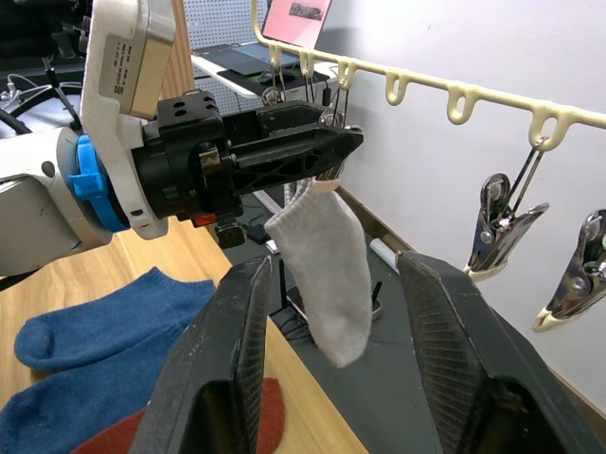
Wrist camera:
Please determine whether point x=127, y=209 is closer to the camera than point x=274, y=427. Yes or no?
yes

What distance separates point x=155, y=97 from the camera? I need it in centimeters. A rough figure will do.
16 centimeters

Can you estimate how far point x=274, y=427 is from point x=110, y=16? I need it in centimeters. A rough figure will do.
29 centimeters

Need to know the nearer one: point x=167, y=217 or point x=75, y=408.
point x=167, y=217

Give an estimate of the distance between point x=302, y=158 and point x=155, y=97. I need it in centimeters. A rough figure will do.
7 centimeters

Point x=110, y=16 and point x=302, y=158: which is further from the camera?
point x=302, y=158

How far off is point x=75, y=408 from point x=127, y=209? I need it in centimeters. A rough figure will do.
22 centimeters

